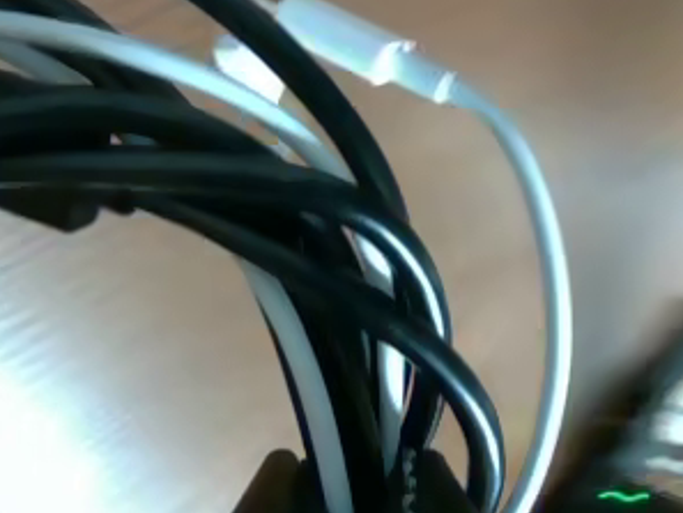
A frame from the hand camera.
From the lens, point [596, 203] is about 432 mm away.
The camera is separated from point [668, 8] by 435 mm.
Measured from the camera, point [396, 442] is 93 mm away.
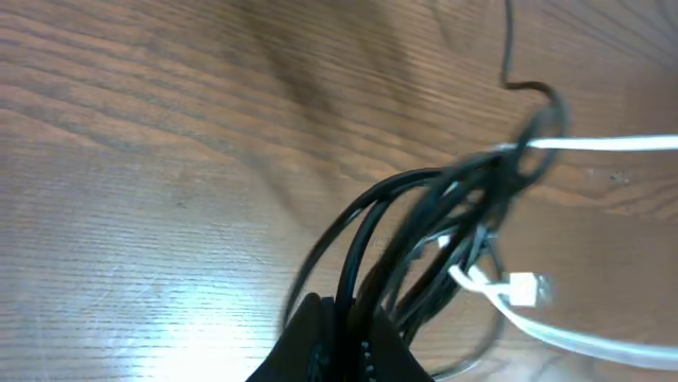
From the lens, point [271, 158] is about 266 mm away.
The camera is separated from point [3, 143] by 206 mm.
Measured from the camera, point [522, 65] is 350 mm away.
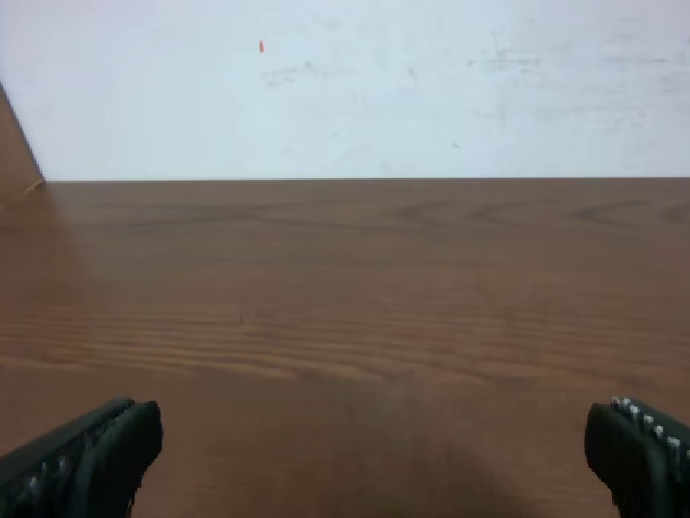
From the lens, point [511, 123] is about 562 mm away.
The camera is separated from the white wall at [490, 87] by 545 mm.
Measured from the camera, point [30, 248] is 527 mm away.
